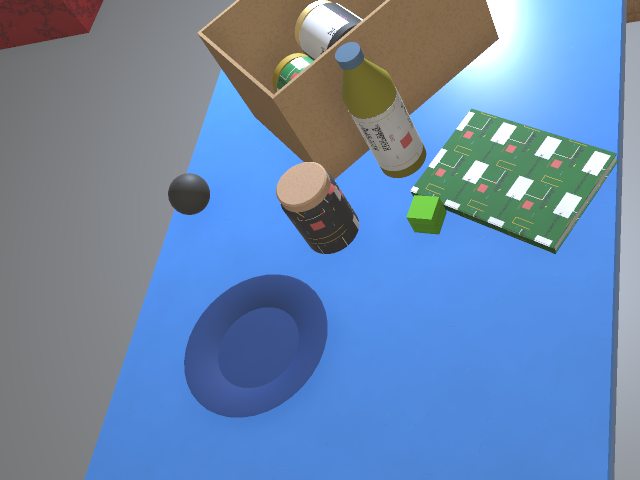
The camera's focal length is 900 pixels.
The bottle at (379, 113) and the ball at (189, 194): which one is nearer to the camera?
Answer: the bottle
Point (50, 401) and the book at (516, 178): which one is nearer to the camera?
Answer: the book at (516, 178)
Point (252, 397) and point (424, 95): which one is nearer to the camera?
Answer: point (252, 397)
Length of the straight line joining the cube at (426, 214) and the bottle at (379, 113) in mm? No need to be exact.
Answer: about 128 mm
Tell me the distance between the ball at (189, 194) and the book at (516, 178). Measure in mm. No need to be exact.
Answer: about 429 mm
